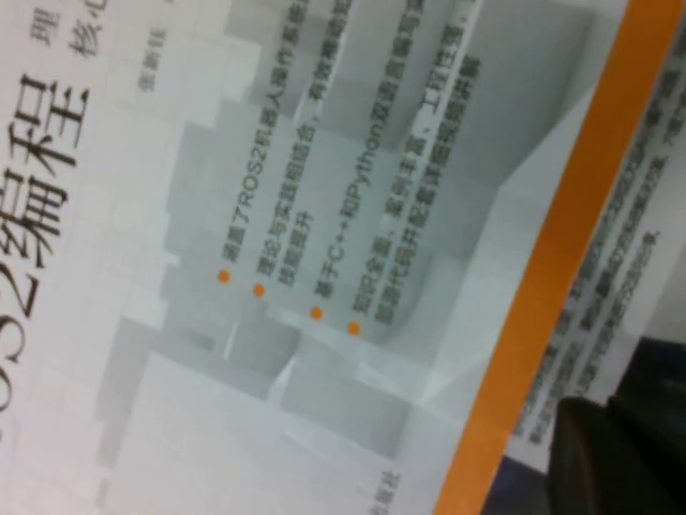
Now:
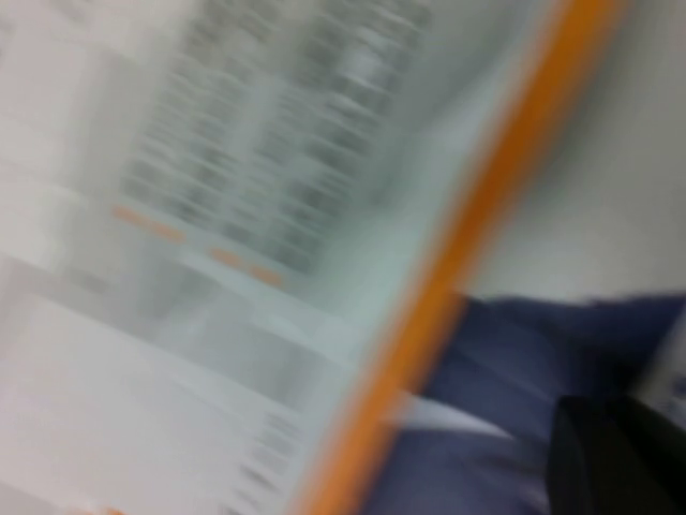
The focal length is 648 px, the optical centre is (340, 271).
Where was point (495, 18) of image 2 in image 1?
out of view
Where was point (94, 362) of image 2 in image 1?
out of view
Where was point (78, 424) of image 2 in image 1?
out of view
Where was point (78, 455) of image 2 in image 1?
out of view
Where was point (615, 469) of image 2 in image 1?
on the gripper
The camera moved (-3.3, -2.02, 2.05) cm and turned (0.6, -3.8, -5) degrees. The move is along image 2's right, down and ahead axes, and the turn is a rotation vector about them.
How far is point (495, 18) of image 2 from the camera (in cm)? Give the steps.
Same point in image 1: out of view, so can't triangulate
Depth by eye: about 13.0 cm
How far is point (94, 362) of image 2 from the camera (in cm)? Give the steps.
Same point in image 1: out of view, so can't triangulate
Depth by eye: about 15.8 cm
